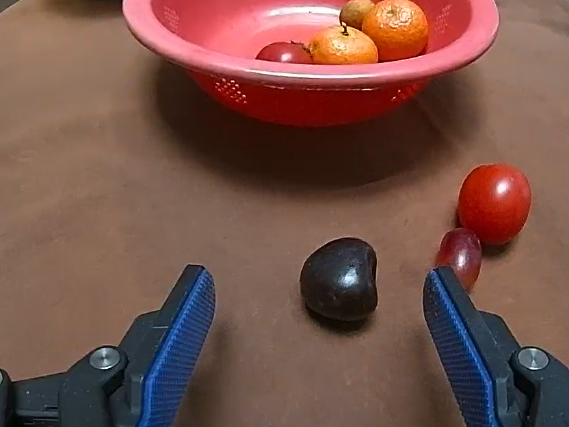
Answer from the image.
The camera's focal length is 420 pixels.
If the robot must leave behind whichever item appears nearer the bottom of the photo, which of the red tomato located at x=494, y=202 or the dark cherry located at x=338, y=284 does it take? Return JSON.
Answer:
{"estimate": "the red tomato"}
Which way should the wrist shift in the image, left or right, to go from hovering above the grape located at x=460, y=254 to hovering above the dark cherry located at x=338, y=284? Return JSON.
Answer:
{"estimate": "left"}
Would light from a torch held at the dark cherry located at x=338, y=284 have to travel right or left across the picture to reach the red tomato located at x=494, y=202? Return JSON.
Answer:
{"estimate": "right"}
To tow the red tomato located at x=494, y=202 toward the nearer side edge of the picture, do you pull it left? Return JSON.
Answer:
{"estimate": "no"}
